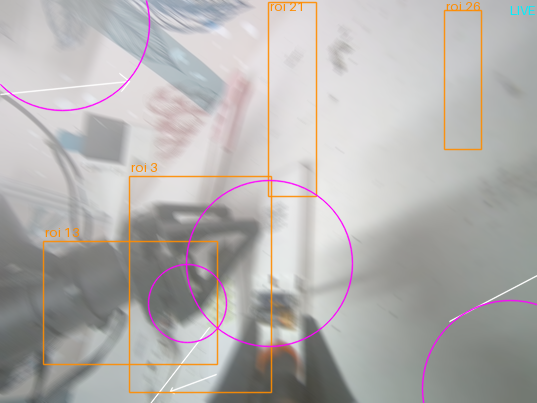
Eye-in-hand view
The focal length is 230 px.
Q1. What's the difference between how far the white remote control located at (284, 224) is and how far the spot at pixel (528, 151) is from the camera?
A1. Around 0.089 m

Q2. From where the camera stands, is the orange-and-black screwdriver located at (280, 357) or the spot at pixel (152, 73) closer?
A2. The orange-and-black screwdriver located at (280, 357)

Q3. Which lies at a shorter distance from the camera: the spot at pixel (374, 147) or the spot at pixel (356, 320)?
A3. The spot at pixel (356, 320)

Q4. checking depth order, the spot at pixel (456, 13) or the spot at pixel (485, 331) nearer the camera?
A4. The spot at pixel (485, 331)

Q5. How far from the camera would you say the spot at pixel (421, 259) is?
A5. Around 0.121 m

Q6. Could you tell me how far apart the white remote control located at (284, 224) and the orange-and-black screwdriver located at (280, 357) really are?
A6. Around 0.123 m

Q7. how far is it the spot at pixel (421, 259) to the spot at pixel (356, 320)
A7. Around 0.052 m

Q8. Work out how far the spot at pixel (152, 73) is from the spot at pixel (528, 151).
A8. Around 0.599 m

